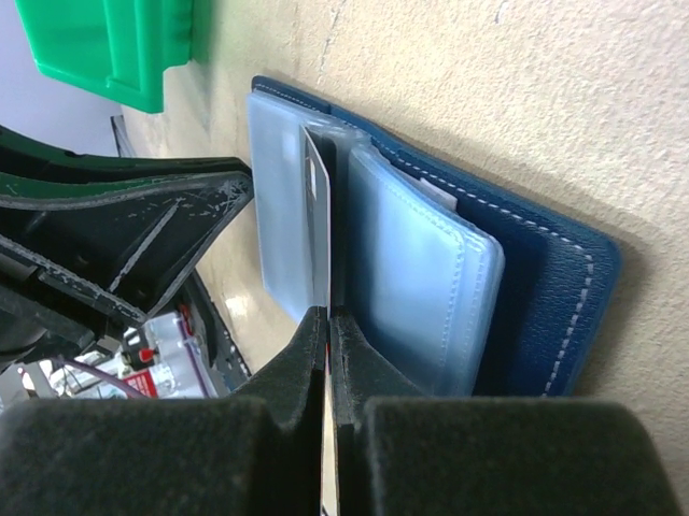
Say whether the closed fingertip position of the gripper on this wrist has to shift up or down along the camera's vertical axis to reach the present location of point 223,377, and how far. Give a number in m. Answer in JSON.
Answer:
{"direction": "down", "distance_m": 0.093}

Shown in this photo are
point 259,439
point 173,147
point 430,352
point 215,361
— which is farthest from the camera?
point 215,361

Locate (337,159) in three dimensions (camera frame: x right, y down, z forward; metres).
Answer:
(-0.002, -0.029, 0.140)

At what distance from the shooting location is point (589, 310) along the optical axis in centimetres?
8.8

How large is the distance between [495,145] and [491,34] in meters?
0.022

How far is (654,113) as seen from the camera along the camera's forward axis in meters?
0.074

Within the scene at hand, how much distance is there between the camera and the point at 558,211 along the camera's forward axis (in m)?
0.093

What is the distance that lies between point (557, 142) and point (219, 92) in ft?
0.654

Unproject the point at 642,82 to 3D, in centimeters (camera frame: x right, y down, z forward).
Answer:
(4.7, -2.8, 7.4)

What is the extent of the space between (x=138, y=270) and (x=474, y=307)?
0.545ft

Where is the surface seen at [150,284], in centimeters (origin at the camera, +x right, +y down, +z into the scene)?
(-9.2, 1.2, 21.7)

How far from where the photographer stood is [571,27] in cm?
8.1

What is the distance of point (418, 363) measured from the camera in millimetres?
119

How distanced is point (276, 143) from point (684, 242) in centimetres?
13.1

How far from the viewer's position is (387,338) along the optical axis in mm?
131

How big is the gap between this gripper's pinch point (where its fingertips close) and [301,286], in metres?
0.043

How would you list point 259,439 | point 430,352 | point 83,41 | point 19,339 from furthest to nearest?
point 83,41
point 19,339
point 430,352
point 259,439

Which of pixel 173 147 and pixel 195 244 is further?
pixel 173 147

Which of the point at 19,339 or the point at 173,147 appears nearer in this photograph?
the point at 19,339

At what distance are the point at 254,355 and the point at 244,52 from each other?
212mm

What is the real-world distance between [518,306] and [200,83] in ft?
0.767

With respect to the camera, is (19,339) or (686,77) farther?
(19,339)

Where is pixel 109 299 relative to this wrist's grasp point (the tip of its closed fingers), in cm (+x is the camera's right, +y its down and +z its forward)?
(-9.8, 0.1, 5.3)

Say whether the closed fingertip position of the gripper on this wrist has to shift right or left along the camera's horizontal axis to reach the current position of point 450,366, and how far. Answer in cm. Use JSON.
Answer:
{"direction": "right", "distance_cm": 3.0}

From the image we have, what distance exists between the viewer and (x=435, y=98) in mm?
113

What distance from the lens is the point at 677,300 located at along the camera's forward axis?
78 millimetres

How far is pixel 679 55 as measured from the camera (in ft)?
0.226
